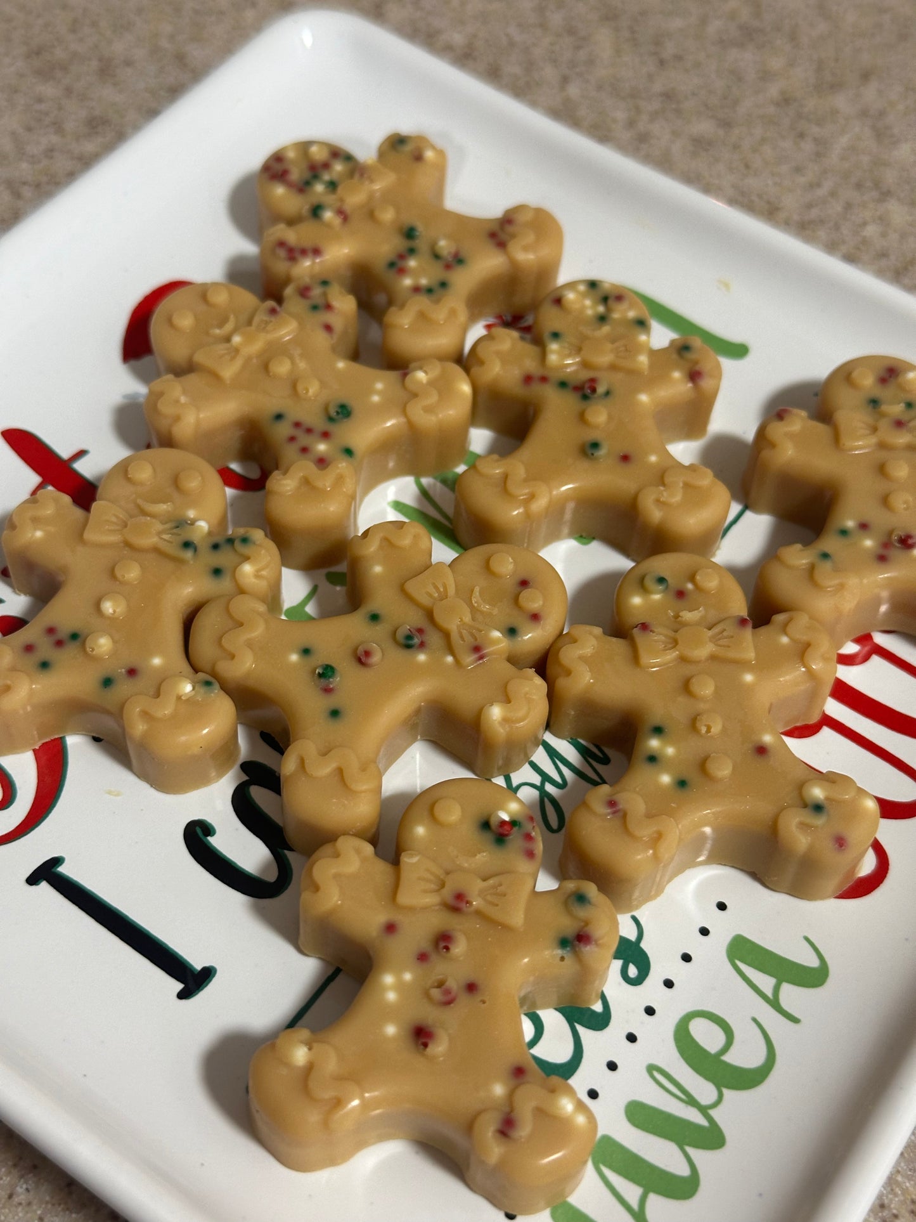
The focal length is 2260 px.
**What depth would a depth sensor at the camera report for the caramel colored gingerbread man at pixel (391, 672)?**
I'd estimate 36 cm.

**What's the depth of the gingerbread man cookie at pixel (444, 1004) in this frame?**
34 cm from the camera.

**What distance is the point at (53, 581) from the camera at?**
It's roughly 38 cm from the lens.

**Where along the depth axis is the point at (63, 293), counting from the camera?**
Maybe 42 cm.

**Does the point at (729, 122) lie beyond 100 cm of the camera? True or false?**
False

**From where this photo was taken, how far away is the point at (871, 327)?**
The depth is 43 cm.

